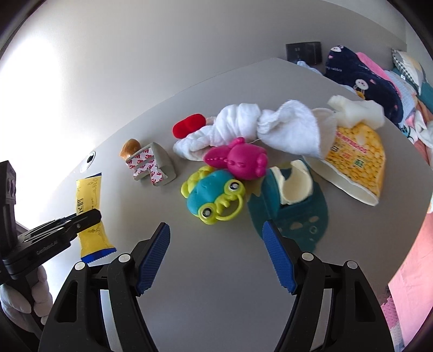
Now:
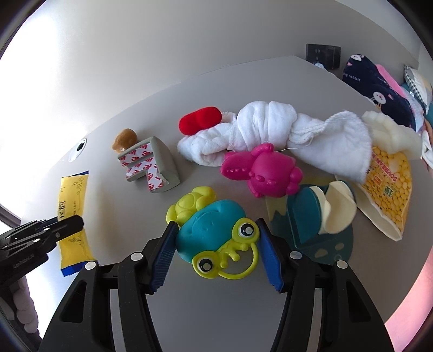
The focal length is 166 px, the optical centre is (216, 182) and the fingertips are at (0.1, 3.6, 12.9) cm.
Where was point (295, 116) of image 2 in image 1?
[259, 112]
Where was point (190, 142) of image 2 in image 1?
[181, 143]
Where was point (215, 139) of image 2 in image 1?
[199, 138]
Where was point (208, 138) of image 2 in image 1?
[194, 138]
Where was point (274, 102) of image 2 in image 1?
[243, 103]
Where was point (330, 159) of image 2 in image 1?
[292, 142]
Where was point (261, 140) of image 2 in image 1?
[236, 135]
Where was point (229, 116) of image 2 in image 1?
[212, 120]
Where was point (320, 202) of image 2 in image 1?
[276, 176]
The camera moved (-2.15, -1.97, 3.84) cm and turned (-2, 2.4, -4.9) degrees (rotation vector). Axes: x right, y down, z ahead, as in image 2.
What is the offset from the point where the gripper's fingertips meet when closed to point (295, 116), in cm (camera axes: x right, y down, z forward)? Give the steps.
Match in image 1: (259, 112)
Lens distortion: too large to triangulate
Depth ≈ 12.1 cm
Right of the camera ≈ 6.7 cm
Down from the camera ≈ -5.6 cm
Offset = (right, down, depth) − fingertips = (6.7, -5.6, 12.1) − (0.1, 3.6, 12.9) = (6.6, -9.2, -0.8) cm
If I closed now, would that point be between the fingertips? no
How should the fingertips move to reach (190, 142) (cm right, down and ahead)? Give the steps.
Match in image 1: (181, 143)
Lens distortion: too large to triangulate
Depth ≈ 16.1 cm
Right of the camera = (x − centre x) × depth ÷ focal length = (190 − 216) × 16.1 ÷ 166 = -2.5 cm
Down from the camera = (y − centre y) × depth ÷ focal length = (142 − 182) × 16.1 ÷ 166 = -3.9 cm
Offset = (right, down, depth) − fingertips = (-2.5, -3.9, 16.1) − (0.1, 3.6, 12.9) = (-2.6, -7.5, 3.2) cm
If I closed now, would that point be between the fingertips? no
